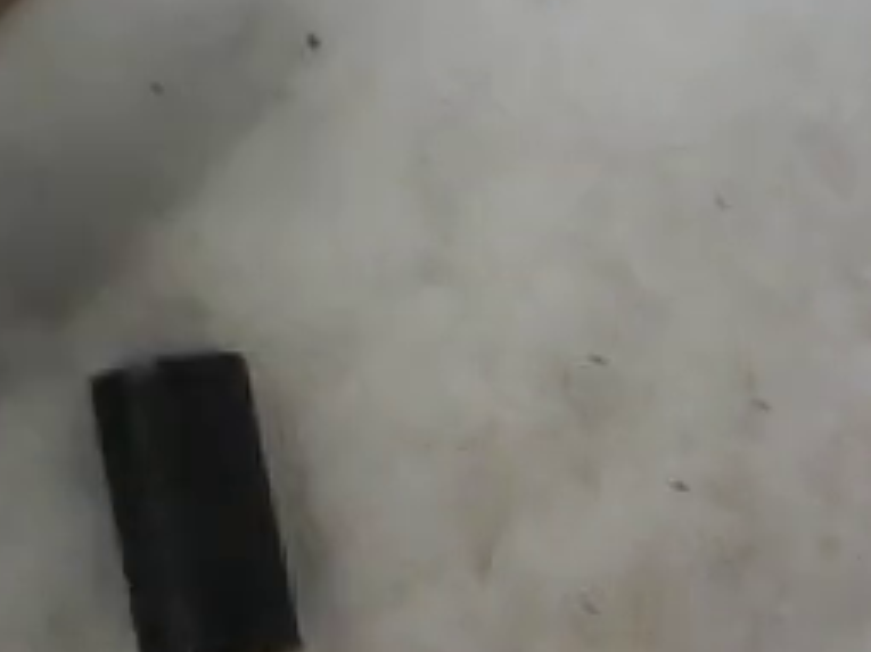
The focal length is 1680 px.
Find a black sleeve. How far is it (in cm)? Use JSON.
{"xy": [192, 506], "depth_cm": 19.9}
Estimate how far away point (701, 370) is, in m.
0.235
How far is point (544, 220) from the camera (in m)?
0.234
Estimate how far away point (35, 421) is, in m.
0.211
